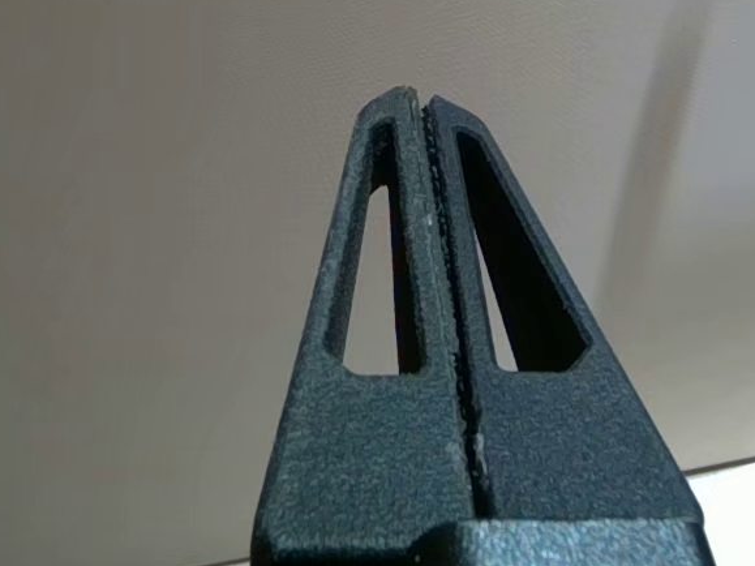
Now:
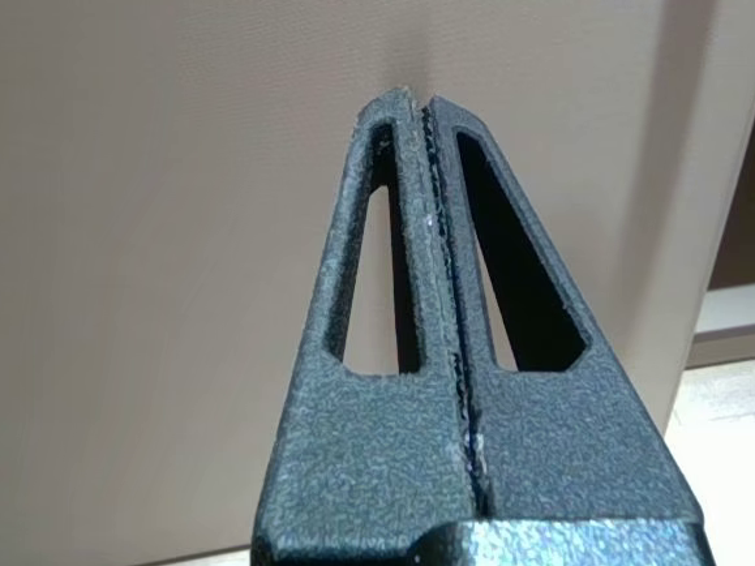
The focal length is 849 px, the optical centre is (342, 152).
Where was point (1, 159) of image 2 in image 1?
[278, 125]
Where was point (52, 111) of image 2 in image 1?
[338, 76]
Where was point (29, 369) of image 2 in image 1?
[253, 342]
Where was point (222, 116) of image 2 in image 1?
[498, 82]
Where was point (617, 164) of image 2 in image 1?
out of view
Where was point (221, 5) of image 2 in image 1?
out of view
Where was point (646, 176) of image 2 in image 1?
out of view
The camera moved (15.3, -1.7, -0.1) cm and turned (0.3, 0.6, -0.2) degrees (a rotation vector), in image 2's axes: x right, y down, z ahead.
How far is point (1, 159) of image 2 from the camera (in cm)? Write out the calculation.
Same point in image 1: (278, 125)
Lens distortion: small
With the camera's turn undone = (278, 125) rotated by (-0.3, -0.6, 0.2) degrees = (269, 129)
Disparity in x = 269 - 1 = 268 px
Pixels from centre = 269 - 342 = -73 px
Depth = (focal length * move right - pixels from centre * move ahead) / disparity = (849 * 15.3 - (-73) * (-0.1)) / 268 = (12989.7 - 7.3) / 268 = 12982.4 / 268 = 48.4 cm
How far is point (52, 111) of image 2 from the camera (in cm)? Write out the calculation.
Same point in image 1: (338, 76)
Lens distortion: small
With the camera's turn undone = (338, 76) rotated by (-0.3, -0.6, 0.2) degrees = (329, 80)
Disparity in x = 329 - 52 = 277 px
Pixels from centre = 329 - 342 = -13 px
Depth = (focal length * move right - pixels from centre * move ahead) / disparity = (849 * 15.3 - (-13) * (-0.1)) / 277 = (12989.7 - 1.3) / 277 = 12988.4 / 277 = 46.9 cm
